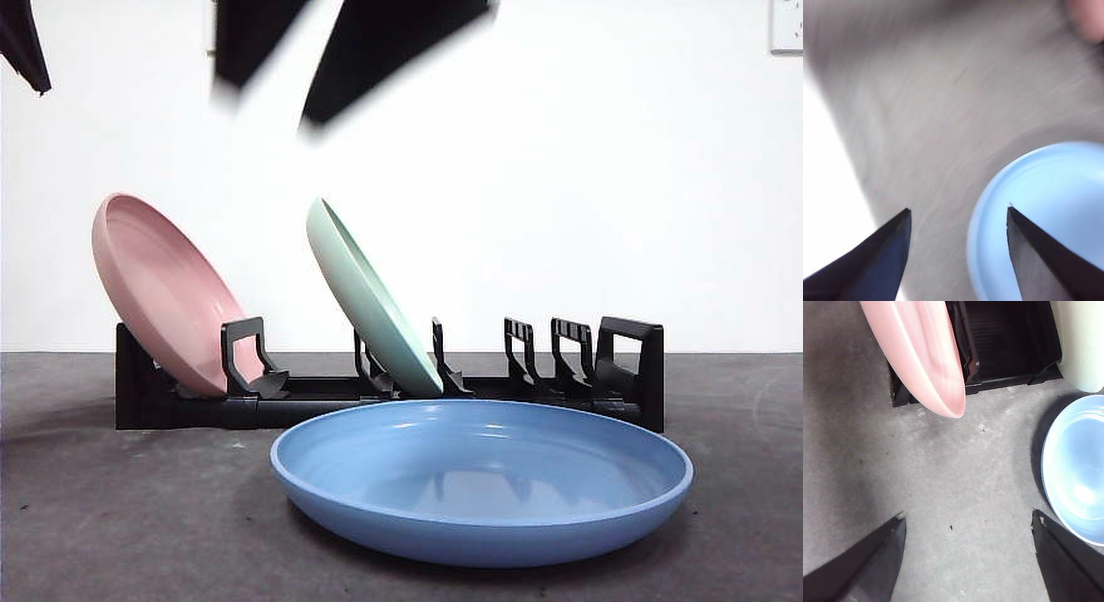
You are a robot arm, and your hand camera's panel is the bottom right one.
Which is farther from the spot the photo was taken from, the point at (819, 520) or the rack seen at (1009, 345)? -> rack seen at (1009, 345)
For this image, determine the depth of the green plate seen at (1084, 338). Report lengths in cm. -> 23.2
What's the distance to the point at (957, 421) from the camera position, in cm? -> 34.6
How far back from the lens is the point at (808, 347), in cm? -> 30.8
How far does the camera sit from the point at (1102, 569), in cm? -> 7.5
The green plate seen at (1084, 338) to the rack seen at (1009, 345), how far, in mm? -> 149
